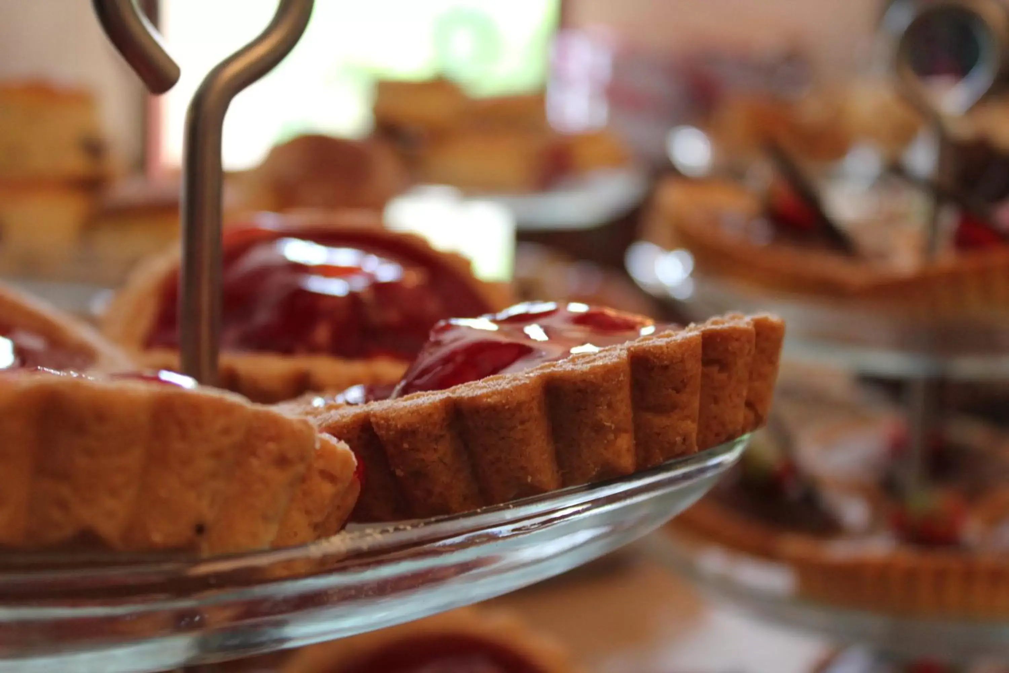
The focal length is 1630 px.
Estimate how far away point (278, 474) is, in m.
0.31
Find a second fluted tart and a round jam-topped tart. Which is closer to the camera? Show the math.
Second fluted tart: at (549, 403), depth ≈ 32.4 cm
Round jam-topped tart: at (328, 293), depth ≈ 37.9 cm
Depths: 32.4 < 37.9
Answer: second fluted tart
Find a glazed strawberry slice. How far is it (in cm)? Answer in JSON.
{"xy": [931, 519], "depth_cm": 51.7}
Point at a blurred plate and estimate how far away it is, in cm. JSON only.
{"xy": [578, 200], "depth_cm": 75.2}
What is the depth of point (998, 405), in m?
0.70
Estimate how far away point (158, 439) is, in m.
0.30
